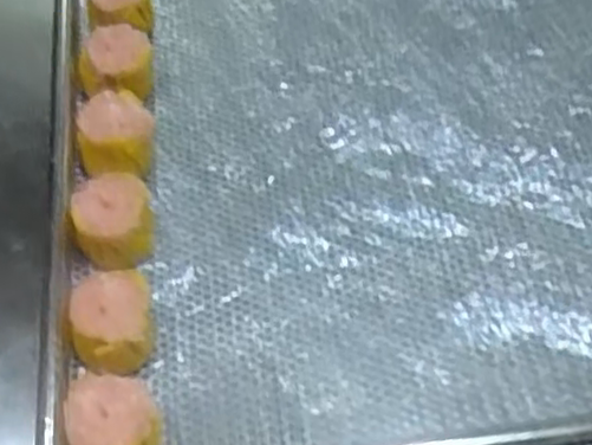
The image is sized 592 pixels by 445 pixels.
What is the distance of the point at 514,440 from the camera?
31.8cm

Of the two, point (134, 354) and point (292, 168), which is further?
point (292, 168)

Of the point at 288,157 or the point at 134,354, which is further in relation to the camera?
the point at 288,157

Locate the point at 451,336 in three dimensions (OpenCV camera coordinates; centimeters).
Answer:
(6.9, 5.0, 36.3)

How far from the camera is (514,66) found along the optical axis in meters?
0.449

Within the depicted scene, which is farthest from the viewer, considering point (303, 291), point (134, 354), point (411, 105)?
point (411, 105)

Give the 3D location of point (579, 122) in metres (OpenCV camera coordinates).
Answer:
(0.145, -0.051, 0.425)

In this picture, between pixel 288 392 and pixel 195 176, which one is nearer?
pixel 288 392

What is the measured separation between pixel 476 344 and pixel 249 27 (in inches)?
8.88

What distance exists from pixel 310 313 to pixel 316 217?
5.3 cm

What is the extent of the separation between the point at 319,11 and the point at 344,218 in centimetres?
14.3

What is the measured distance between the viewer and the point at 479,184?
41.4 cm

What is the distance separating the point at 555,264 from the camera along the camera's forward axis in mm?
381

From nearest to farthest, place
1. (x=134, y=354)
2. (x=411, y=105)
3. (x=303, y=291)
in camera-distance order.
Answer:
(x=134, y=354) → (x=303, y=291) → (x=411, y=105)

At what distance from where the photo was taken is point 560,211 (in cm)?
40.4

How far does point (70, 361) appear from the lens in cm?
33.2

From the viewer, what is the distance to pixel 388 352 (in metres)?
0.360

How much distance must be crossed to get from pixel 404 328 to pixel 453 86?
145 mm

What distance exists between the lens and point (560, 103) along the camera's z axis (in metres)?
0.432

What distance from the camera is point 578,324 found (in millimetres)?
362

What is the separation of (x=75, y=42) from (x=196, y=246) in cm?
14.7

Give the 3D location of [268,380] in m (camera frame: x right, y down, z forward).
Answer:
(-0.012, 0.068, 0.352)

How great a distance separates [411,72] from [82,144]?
0.593 ft
